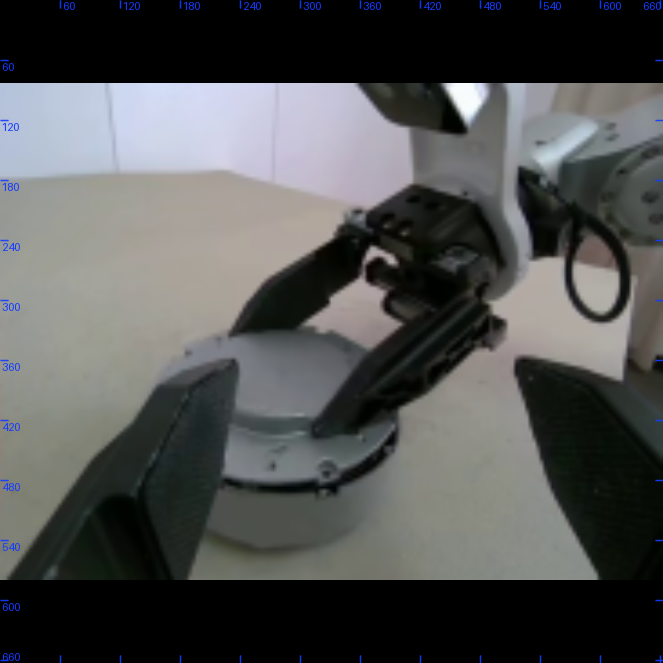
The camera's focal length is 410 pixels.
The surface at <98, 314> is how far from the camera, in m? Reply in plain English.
It's 0.274 meters away.
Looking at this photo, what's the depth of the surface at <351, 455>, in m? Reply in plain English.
The surface at <351, 455> sits about 0.131 meters away.
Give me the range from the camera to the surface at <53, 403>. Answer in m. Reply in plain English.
Close to 0.196 meters.
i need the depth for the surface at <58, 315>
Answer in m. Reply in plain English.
Roughly 0.268 meters.
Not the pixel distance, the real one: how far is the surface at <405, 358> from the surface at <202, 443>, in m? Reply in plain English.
Looks like 0.072 meters.
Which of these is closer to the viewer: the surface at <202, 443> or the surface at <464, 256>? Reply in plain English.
The surface at <202, 443> is nearer.
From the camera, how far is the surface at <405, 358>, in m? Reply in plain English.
0.130 meters or so.
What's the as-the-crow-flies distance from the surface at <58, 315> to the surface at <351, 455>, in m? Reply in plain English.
Roughly 0.239 meters.
